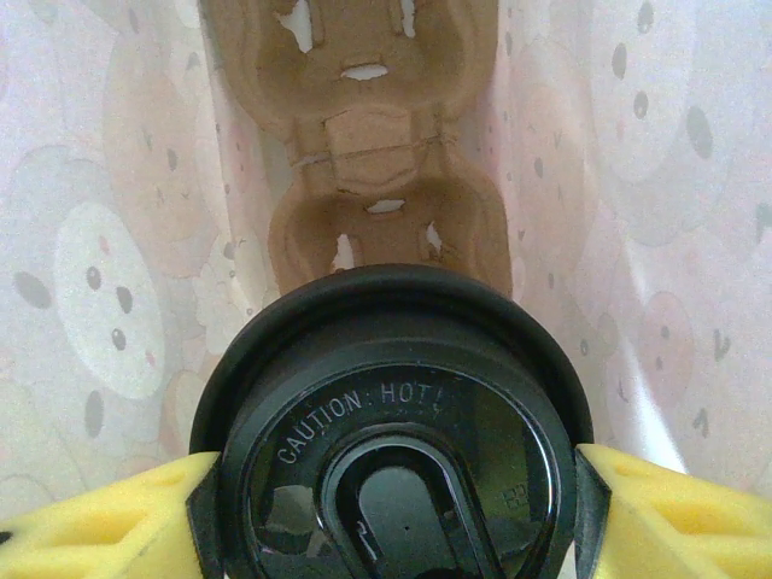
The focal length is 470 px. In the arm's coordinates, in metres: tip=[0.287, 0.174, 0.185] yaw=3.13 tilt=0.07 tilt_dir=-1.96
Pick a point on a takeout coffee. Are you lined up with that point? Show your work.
Takeout coffee: at (392, 422)
Spot straight below the gripper: (398, 474)
Gap right in the image ≈ -0.001 m
Gap up in the image ≈ 0.017 m
Image right, in the arm's axes = (cos(yaw), sin(yaw)) = (cos(3.13), sin(3.13)) = (-1.000, 0.012)
Image up, in the arm's axes = (-sin(yaw), cos(yaw)) = (-0.012, -1.000)
Move = gap right × image right + gap up × image up = -0.001 × (-1.000, 0.012) + 0.017 × (-0.012, -1.000) = (0.001, -0.017) m
New position = tip + move = (0.287, 0.174) + (0.001, -0.017) = (0.288, 0.157) m
Length of the move = √(0.001² + (-0.017)²) = 0.017 m
Lined up (within 0.02 m)? 0.017 < 0.02, so yes
